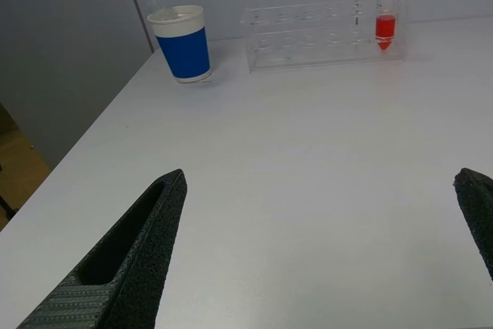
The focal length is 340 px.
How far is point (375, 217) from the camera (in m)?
0.29
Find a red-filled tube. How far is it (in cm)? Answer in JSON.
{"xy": [385, 28], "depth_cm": 50.3}
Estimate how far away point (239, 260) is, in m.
0.26
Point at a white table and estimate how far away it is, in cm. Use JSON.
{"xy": [299, 175], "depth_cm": 33.6}
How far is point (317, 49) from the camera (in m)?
0.55
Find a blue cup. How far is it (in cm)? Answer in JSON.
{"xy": [184, 44], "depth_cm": 48.8}
